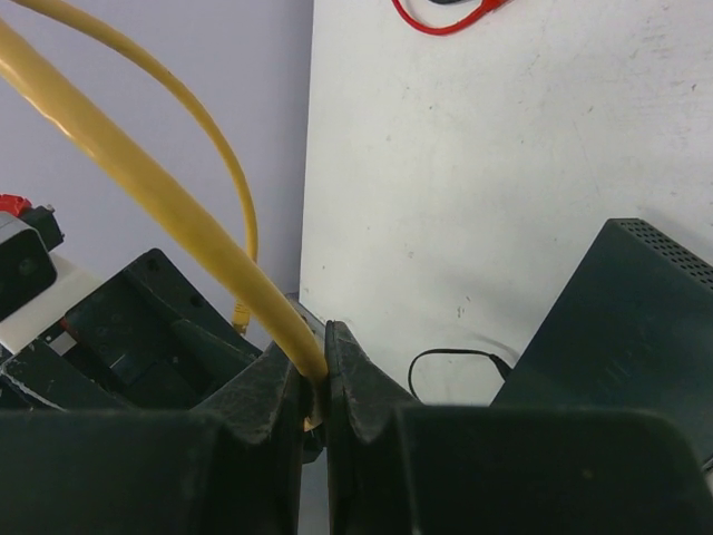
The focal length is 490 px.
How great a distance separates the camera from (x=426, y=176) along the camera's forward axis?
0.43 meters

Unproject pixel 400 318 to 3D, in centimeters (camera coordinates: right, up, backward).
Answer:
(4.2, -4.9, -47.6)

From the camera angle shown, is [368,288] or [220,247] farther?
[368,288]

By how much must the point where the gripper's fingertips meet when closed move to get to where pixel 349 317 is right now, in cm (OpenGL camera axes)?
(0.3, -4.1, -43.2)

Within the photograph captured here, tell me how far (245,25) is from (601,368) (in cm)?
61.3

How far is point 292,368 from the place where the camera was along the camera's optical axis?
10.1cm

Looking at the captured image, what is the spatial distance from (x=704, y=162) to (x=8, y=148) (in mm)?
680

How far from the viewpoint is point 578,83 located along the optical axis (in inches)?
11.40

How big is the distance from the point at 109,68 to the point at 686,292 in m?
0.64

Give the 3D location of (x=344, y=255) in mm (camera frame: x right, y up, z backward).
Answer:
(-15, 14, -586)

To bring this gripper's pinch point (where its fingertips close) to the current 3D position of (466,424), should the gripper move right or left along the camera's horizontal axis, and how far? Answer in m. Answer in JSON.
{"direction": "right", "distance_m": 0.020}

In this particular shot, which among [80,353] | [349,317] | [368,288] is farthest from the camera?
[349,317]

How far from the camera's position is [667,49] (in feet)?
0.80

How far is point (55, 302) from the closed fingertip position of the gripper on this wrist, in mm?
166

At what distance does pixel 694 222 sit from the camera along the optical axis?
0.780 ft

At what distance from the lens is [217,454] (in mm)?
39

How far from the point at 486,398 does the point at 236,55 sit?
0.55 meters

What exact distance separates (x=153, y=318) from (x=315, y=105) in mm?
461

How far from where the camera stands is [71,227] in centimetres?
61.3

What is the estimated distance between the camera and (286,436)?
0.08 meters

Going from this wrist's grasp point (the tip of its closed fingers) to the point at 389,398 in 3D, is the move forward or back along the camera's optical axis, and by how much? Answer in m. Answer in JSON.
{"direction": "back", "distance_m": 0.065}

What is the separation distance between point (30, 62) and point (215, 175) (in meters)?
0.63

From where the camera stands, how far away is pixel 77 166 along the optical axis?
59.9 cm

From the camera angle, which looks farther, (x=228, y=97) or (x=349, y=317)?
(x=228, y=97)

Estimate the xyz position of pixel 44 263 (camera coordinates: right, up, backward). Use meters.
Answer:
(-0.156, 0.002, -0.231)

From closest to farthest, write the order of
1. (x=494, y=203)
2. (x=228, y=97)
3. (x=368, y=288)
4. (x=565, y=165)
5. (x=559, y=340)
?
(x=559, y=340)
(x=565, y=165)
(x=494, y=203)
(x=368, y=288)
(x=228, y=97)

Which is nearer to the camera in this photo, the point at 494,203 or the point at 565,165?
the point at 565,165
